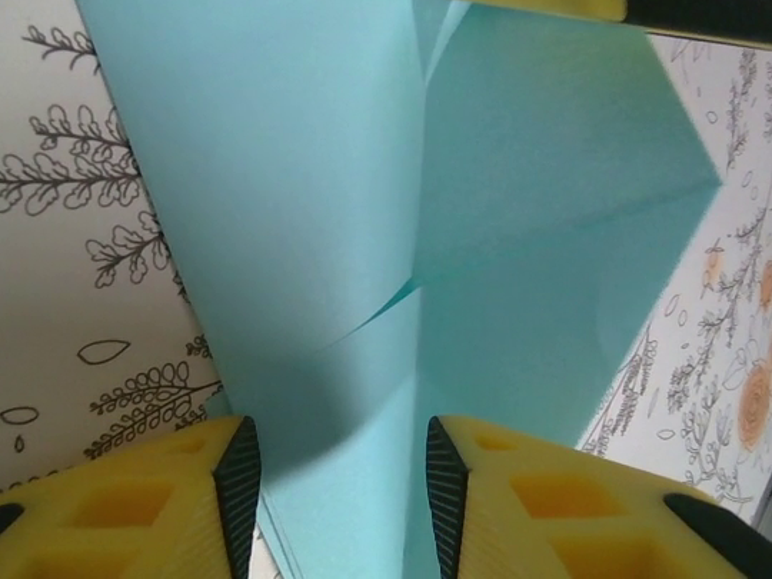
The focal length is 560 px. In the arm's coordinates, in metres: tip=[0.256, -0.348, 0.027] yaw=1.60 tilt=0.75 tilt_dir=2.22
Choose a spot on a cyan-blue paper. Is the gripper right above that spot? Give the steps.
Cyan-blue paper: at (429, 200)
Where the gripper would land: (304, 421)
Gap right in the picture ≈ 0.032 m
Gap up in the picture ≈ 0.041 m
Picture right, in the arm's axes = (cos(yaw), sin(yaw)) = (cos(1.60), sin(1.60)) = (-0.029, 1.000)
Picture up, in the arm's axes = (-sin(yaw), cos(yaw)) = (-1.000, -0.029)
Move = gap right · picture right + gap up · picture up = 0.032 · (-0.029, 1.000) + 0.041 · (-1.000, -0.029) = (-0.042, 0.031) m
Goal = tip + move = (0.256, -0.348) + (-0.042, 0.031) = (0.214, -0.317) m
Length of the move = √((-0.042)² + 0.031²) = 0.052 m
Lined up (within 0.02 m)? 0.052 ≥ 0.02, so no
